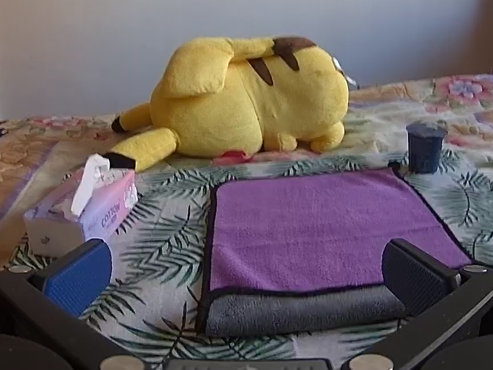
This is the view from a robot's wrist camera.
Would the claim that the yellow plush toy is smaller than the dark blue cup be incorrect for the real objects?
Yes

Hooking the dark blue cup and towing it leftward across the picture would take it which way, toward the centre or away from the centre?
Toward the centre

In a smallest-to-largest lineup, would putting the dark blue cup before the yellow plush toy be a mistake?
No

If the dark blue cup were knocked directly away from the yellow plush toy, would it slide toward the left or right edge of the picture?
Right

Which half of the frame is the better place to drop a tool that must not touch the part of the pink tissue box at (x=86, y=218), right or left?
Right

